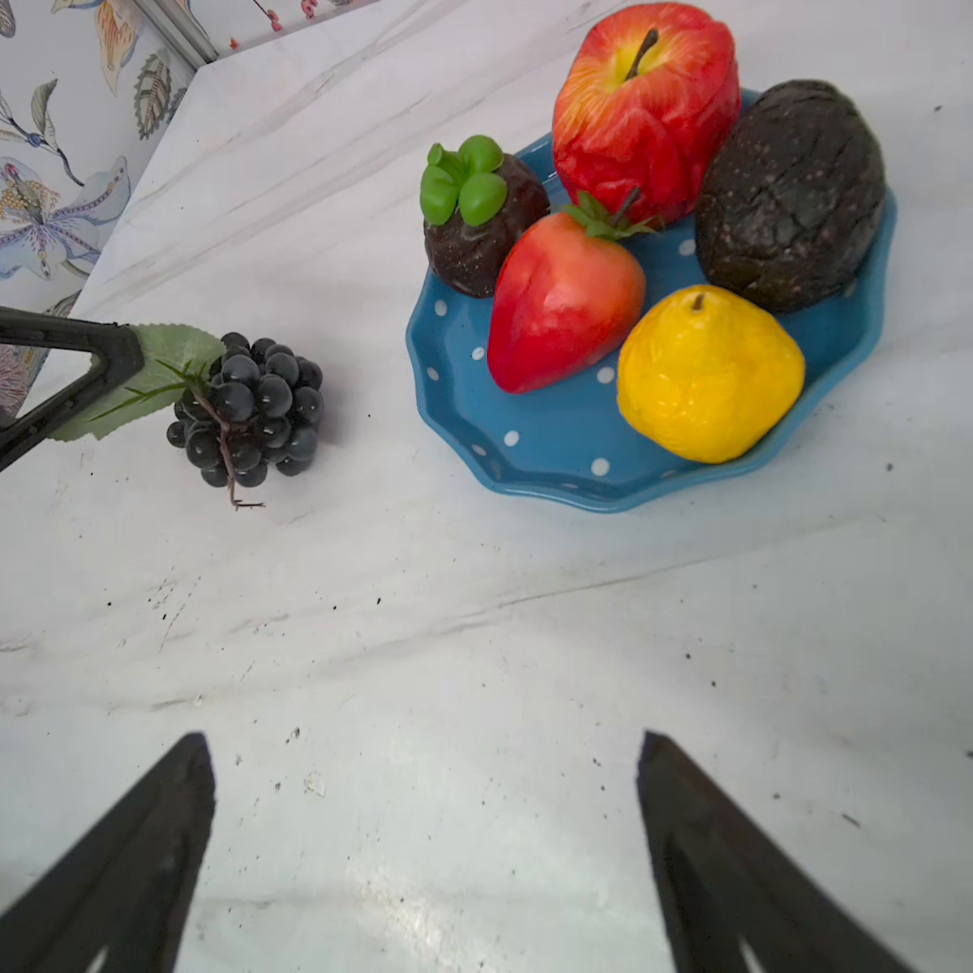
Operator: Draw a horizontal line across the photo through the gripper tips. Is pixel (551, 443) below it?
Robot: No.
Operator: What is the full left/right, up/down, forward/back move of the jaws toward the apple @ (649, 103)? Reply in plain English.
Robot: Move 81 millimetres to the right, 110 millimetres up and 171 millimetres forward.
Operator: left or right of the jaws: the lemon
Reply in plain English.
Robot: Looks like right.
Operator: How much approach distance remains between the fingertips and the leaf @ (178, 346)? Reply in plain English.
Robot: 153 millimetres ahead.
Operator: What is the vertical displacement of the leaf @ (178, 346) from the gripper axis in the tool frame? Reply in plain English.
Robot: Target offset 30 millimetres up.
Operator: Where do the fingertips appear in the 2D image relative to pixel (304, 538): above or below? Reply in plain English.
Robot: In the 2D image, the fingertips are below pixel (304, 538).
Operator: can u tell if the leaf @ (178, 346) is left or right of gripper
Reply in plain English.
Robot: I'm going with left.
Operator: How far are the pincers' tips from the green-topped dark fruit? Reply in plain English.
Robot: Estimated at 214 millimetres.
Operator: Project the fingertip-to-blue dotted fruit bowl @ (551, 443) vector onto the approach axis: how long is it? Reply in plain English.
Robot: 160 millimetres from the fingertips.
